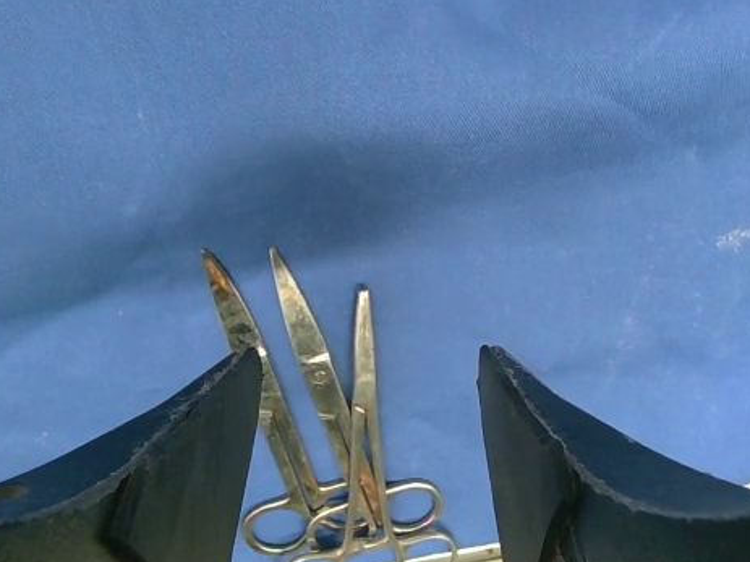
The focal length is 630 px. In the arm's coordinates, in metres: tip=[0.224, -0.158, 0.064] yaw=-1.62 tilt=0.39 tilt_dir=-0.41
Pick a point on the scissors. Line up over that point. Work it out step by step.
Scissors: at (397, 543)
Going straight down, the gripper lands at: (353, 258)
Error right in the image ≈ 0.013 m
Error up in the image ≈ -0.127 m
Image right, in the arm's axes = (cos(yaw), sin(yaw)) = (cos(-1.62), sin(-1.62)) = (-0.049, -0.999)
Image up, in the arm's axes = (-sin(yaw), cos(yaw)) = (0.999, -0.049)
Move = error right * image right + error up * image up = 0.013 * (-0.049, -0.999) + (-0.127) * (0.999, -0.049) = (-0.128, -0.007) m
Goal = tip + move = (0.224, -0.158) + (-0.128, -0.007) = (0.096, -0.165) m
Length of the move = sqrt((-0.128)^2 + (-0.007)^2) = 0.128 m
Lined up to begin with (within 0.02 m)? 0.128 >= 0.02, so no
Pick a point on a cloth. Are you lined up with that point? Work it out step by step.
Cloth: at (477, 83)
Going straight down, the gripper lands at: (353, 258)
Error right in the image ≈ 0.032 m
Error up in the image ≈ 0.055 m
Image right, in the arm's axes = (cos(yaw), sin(yaw)) = (cos(-1.62), sin(-1.62)) = (-0.049, -0.999)
Image up, in the arm's axes = (-sin(yaw), cos(yaw)) = (0.999, -0.049)
Move = error right * image right + error up * image up = 0.032 * (-0.049, -0.999) + 0.055 * (0.999, -0.049) = (0.053, -0.035) m
Goal = tip + move = (0.224, -0.158) + (0.053, -0.035) = (0.277, -0.193) m
Length of the move = sqrt(0.053^2 + (-0.035)^2) = 0.064 m
Lined up (within 0.02 m)? 0.064 >= 0.02, so no
